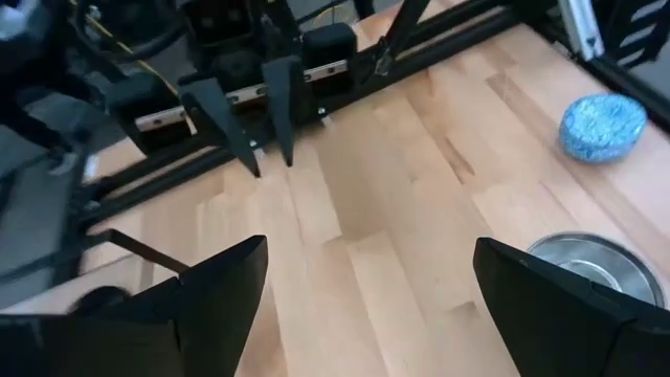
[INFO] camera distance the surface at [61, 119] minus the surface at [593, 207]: 87.9 inches
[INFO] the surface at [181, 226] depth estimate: 18.5 inches
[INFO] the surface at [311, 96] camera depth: 11.1 inches
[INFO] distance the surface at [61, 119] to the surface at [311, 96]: 122.5 inches
